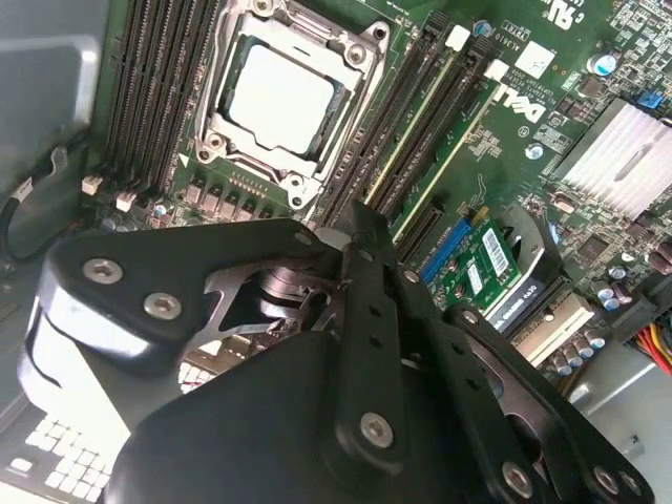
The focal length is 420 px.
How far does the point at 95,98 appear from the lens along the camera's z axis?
0.721ft

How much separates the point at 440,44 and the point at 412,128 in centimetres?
3.9

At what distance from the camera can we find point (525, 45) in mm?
181

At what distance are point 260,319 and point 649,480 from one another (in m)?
0.22

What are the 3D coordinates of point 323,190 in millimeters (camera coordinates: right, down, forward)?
(-6, -32, 227)

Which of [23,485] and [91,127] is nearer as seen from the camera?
[23,485]

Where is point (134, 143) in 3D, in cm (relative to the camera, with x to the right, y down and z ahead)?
(-10.9, -5.7, 22.5)

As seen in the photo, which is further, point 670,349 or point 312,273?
point 670,349

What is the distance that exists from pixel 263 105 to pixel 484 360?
154 mm

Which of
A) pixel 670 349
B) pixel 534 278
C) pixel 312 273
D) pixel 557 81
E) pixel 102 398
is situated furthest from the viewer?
pixel 670 349

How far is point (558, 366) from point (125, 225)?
28.2cm

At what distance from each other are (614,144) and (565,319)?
0.10 metres

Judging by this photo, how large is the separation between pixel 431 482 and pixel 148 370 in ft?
0.17

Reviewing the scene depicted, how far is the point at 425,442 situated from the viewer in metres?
0.07

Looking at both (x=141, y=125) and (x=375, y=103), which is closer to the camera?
(x=375, y=103)

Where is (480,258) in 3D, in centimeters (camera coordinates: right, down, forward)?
(6.8, 0.5, 19.2)

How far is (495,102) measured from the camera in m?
0.20

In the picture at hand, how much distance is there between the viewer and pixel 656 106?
7.15 inches

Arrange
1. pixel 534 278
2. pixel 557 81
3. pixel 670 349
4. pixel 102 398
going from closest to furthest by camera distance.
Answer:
pixel 102 398 → pixel 534 278 → pixel 557 81 → pixel 670 349

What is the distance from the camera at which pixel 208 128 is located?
0.696 ft

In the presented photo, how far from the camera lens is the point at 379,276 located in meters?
0.12

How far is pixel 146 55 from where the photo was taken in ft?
0.66

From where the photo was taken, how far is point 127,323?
6.8 centimetres
